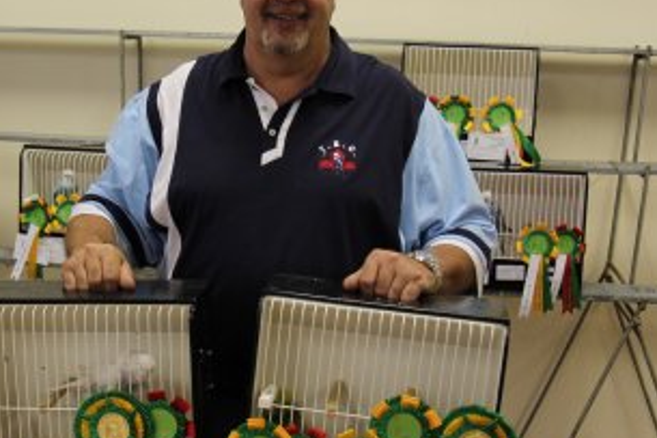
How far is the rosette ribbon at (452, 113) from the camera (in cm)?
224.8
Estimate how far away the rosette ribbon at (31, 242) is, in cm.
231.6
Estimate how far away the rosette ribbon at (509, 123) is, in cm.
223.0
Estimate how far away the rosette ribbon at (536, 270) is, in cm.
218.9
